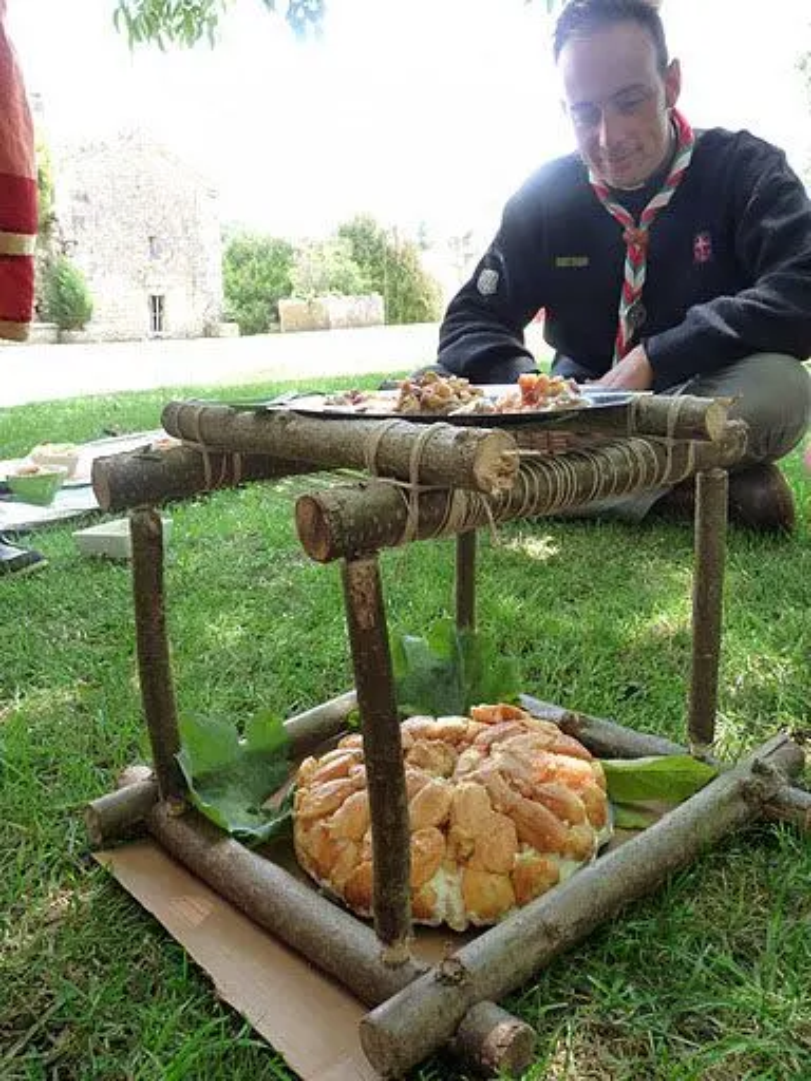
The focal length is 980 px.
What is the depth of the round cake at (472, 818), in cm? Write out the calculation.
Opposite edges: (291, 818), (612, 818)
True span ≈ 33.7 cm
Span in pixels = 612 - 291 = 321 px
Distance = focal length * true span / span in pixels = 980 * 33.7 / 321 = 102.9 cm
